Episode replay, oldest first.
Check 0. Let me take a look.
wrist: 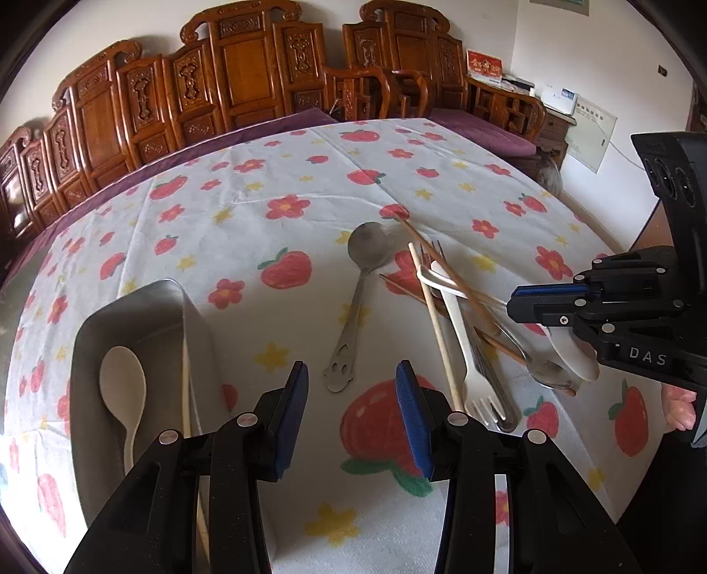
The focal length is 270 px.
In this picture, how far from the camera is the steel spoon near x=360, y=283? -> Its depth is about 9.3 inches.
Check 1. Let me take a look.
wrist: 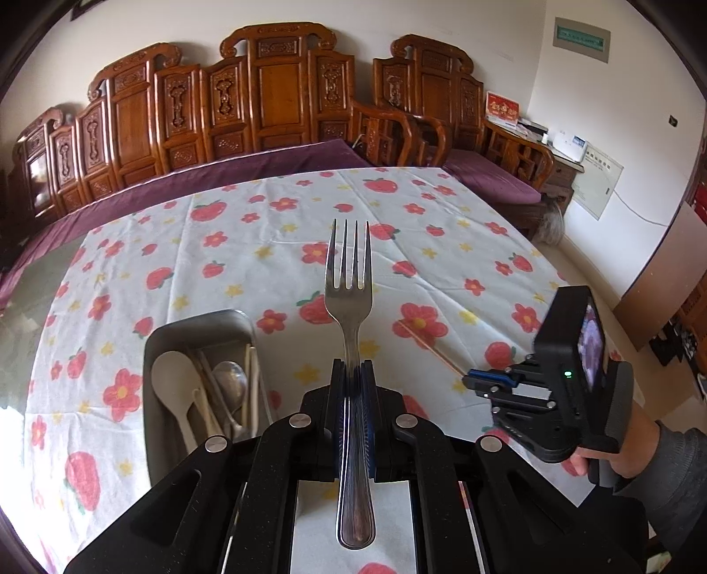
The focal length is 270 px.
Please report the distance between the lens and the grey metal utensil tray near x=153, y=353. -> It's roughly 8.6 inches from the lens.
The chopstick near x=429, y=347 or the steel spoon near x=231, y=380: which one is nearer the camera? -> It's the steel spoon.
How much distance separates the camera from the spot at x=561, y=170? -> Depth: 43.1 inches.
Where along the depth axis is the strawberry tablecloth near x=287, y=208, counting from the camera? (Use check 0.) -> Maybe 12.1 inches.
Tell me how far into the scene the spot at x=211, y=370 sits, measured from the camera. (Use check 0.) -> That's 6.6 inches.
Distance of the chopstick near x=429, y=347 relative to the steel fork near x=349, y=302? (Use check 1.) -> Around 7.5 inches.
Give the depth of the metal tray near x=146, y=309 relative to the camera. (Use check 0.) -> Roughly 6.8 inches.
